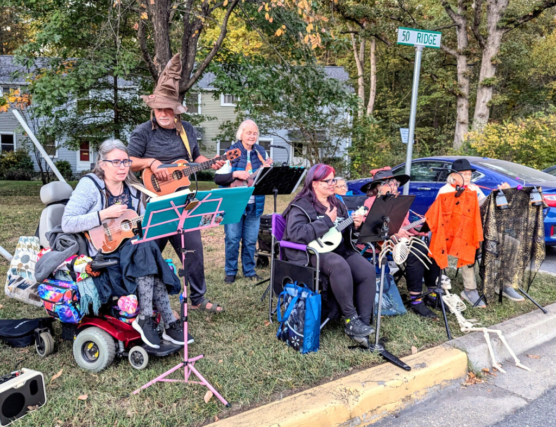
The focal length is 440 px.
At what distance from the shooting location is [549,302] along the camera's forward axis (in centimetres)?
497

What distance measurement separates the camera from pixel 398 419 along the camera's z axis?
9.74ft

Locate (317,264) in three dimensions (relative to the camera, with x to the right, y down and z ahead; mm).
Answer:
(317, 403, 3516)

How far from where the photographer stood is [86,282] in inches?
122

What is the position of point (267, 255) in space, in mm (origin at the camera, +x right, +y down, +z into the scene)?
(-136, 561, 5977)

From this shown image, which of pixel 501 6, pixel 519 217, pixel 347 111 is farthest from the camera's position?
pixel 501 6

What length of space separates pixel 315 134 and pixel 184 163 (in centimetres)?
956

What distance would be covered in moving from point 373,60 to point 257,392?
2606 centimetres

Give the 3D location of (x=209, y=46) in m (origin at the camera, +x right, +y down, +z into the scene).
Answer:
(-1.61, -3.91, 10.36)

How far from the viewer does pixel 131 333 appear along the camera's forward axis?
3275 millimetres

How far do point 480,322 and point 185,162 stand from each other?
320 cm

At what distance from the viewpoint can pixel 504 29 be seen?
1548cm

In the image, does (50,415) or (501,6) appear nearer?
(50,415)

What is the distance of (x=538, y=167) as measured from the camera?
1073cm

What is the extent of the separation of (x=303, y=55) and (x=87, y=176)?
24.7ft

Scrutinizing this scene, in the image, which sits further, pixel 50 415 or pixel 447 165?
pixel 447 165

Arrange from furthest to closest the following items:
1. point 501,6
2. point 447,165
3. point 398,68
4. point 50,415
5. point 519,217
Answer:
point 398,68
point 501,6
point 447,165
point 519,217
point 50,415

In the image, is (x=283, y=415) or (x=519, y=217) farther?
(x=519, y=217)

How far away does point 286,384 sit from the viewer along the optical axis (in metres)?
3.03

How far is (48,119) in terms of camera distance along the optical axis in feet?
39.8

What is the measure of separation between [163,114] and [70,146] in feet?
35.7

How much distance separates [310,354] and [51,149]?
24.1 metres

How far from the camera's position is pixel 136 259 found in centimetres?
320
